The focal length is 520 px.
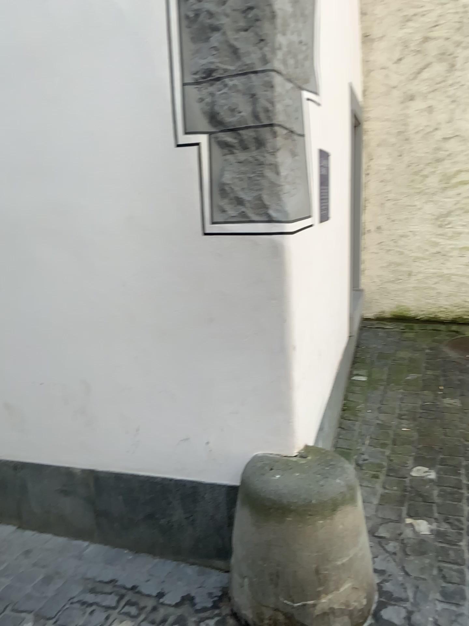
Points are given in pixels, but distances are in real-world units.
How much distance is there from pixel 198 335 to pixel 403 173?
3.26m

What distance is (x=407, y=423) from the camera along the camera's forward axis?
281 cm

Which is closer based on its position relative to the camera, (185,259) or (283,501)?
(283,501)

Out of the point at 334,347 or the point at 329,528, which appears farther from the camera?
the point at 334,347

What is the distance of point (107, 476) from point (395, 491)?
1200 mm

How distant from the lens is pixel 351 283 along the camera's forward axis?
3.88 m

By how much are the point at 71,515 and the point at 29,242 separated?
116cm

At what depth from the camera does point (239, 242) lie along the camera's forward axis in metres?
1.64

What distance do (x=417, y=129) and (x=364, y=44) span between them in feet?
2.81

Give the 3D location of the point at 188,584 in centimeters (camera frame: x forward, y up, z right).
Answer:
(185, -97, -17)

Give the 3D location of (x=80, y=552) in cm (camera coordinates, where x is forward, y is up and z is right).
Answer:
(212, -98, -63)

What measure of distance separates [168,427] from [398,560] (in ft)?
3.06

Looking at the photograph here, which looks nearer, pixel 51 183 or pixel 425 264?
pixel 51 183

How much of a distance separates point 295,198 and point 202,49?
535 mm

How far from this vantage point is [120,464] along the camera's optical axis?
6.64 feet

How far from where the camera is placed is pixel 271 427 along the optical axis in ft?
5.64

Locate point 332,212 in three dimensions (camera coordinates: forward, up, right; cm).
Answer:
(230, 43, 43)

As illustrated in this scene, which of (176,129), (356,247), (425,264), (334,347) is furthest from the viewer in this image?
(425,264)

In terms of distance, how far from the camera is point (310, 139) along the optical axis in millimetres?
1899

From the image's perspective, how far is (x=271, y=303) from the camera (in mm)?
1645

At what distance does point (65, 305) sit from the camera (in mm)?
1988

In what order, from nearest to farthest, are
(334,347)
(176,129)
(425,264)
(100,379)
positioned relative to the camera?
1. (176,129)
2. (100,379)
3. (334,347)
4. (425,264)

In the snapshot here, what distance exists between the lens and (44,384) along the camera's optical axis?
2121 millimetres
